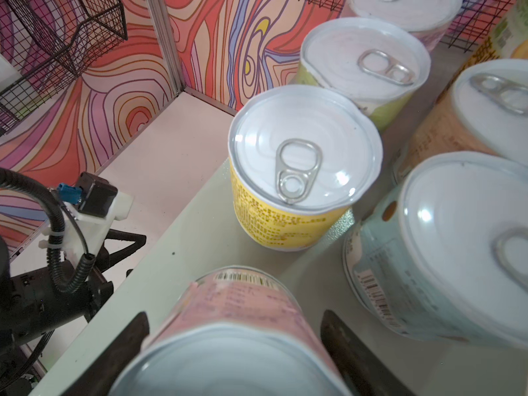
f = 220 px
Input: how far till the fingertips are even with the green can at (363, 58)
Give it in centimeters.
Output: Looks like 9.7 cm.
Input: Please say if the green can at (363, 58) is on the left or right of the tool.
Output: Easy: right.
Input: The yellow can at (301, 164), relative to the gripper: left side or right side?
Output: Right for the yellow can at (301, 164).
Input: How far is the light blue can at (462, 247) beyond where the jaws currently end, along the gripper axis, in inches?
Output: I'd say 0.3 in.
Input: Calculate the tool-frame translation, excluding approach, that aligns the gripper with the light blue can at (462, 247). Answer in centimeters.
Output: Go 9.2 cm right and 3.2 cm up.
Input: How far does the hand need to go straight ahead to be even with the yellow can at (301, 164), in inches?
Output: I'd say 1.6 in.
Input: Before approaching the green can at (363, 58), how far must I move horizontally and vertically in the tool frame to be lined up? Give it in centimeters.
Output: It's 8.5 cm right and 9.8 cm up.
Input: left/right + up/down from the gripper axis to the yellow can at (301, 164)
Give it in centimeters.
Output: Move 3.6 cm right and 5.2 cm up.
